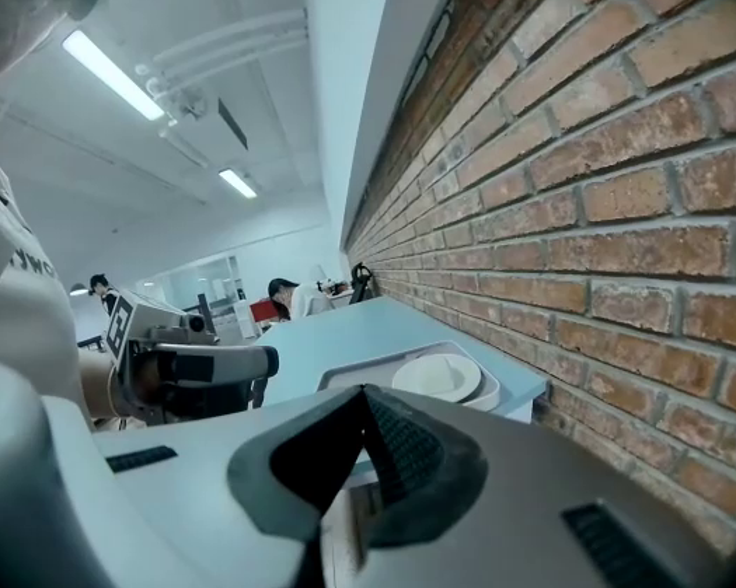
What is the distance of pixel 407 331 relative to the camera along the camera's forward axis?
0.730m

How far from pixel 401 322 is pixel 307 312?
906mm

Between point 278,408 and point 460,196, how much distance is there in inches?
20.03

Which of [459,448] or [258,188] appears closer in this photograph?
[459,448]

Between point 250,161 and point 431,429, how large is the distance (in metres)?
4.127

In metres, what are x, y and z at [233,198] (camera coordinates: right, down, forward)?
(-2.967, -2.087, 3.931)

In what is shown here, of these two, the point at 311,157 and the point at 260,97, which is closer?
the point at 260,97

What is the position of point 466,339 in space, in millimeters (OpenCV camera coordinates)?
(266, 126, 545)

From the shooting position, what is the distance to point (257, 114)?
196.5 cm

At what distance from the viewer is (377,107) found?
468 mm

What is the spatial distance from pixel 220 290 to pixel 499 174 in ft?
17.432

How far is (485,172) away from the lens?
0.333m

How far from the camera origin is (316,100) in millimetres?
1471

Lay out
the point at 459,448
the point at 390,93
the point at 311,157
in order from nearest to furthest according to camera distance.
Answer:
the point at 459,448, the point at 390,93, the point at 311,157

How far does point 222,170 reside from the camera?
254.2 centimetres

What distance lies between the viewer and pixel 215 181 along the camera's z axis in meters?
3.041

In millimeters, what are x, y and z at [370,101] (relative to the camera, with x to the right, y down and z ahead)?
(9, -510, 439)

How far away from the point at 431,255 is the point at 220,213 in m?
5.208

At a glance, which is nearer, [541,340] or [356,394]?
[356,394]

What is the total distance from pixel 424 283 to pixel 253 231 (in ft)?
15.308

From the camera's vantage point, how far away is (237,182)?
3.011 m

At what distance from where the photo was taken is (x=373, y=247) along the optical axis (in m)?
1.549

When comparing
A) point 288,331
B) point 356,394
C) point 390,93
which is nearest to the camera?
point 356,394
